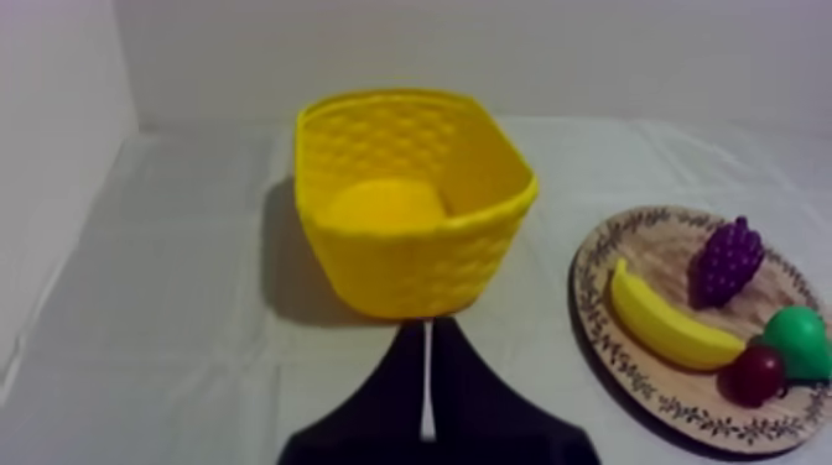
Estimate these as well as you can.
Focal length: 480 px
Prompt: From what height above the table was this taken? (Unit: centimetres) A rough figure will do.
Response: 32

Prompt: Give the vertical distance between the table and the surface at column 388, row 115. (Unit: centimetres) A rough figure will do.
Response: 8

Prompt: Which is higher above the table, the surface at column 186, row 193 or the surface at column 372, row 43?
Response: surface at column 372, row 43

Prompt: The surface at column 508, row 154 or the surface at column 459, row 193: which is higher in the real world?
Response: surface at column 508, row 154

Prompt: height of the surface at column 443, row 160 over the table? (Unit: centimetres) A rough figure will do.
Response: 3

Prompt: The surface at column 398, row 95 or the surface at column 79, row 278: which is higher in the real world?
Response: surface at column 398, row 95

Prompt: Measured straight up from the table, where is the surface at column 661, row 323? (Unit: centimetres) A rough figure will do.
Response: 3

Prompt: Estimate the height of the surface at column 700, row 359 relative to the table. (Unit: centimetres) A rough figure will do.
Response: 2

